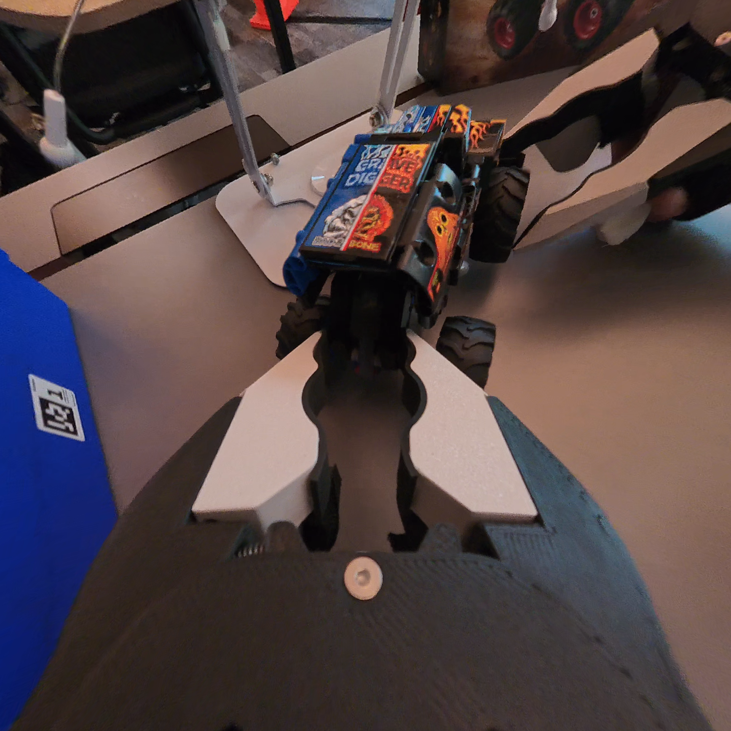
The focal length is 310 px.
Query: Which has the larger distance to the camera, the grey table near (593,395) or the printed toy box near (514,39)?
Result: The more distant is the printed toy box.
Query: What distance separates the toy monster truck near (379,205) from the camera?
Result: Depth: 10.8cm.
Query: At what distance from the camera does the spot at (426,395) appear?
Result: Estimated at 9.3cm.
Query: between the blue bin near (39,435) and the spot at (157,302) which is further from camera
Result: That's the spot at (157,302).
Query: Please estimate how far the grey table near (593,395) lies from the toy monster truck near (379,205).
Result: About 17.1cm apart.
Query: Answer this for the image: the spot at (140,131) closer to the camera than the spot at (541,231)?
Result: no
